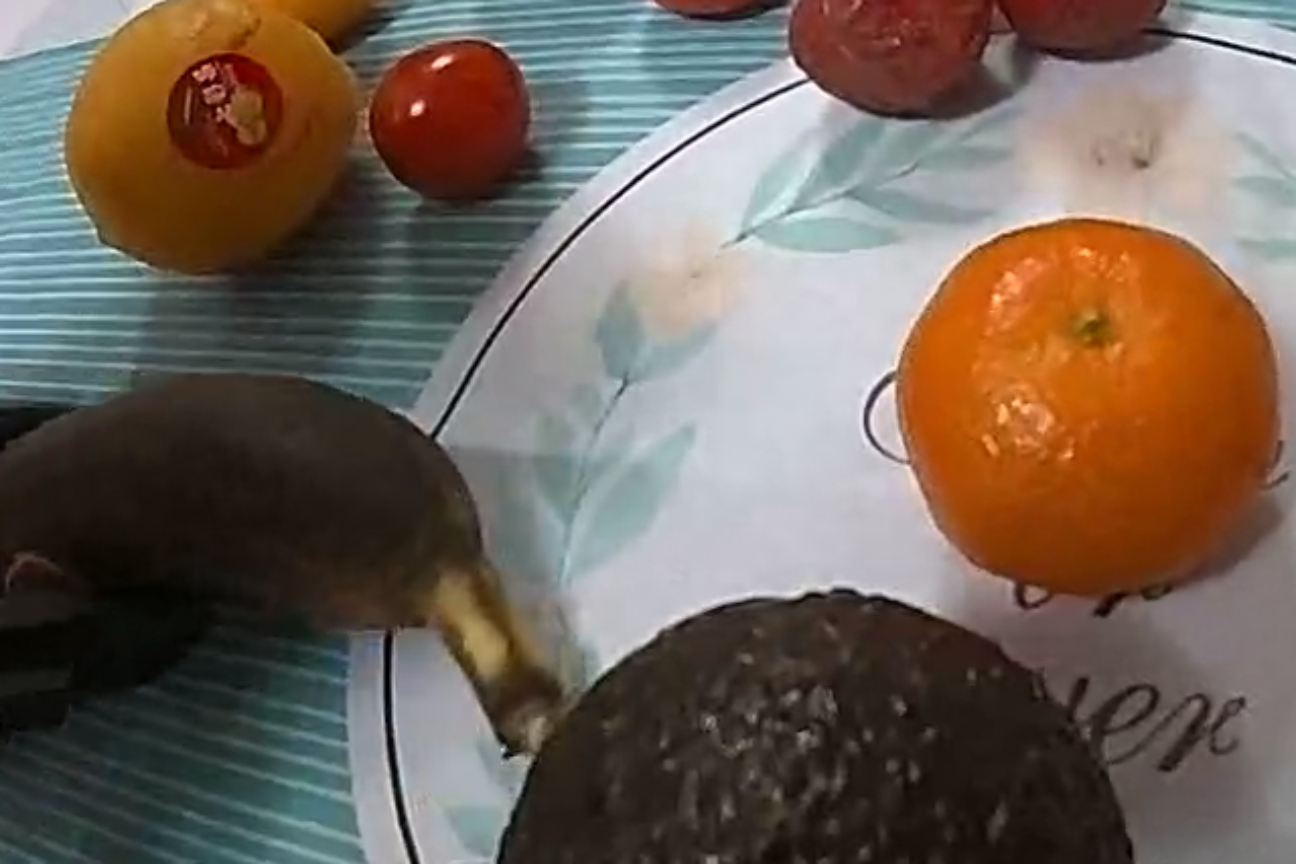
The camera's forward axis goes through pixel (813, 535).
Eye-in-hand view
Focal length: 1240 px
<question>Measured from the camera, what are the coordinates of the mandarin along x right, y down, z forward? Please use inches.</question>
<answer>(1.1, -0.7, 5.1)</answer>
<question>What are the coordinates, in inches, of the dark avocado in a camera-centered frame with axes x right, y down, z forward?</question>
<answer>(0.0, 0.7, 3.8)</answer>
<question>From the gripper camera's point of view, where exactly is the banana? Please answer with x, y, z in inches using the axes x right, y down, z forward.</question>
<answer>(-3.4, -0.5, 6.3)</answer>
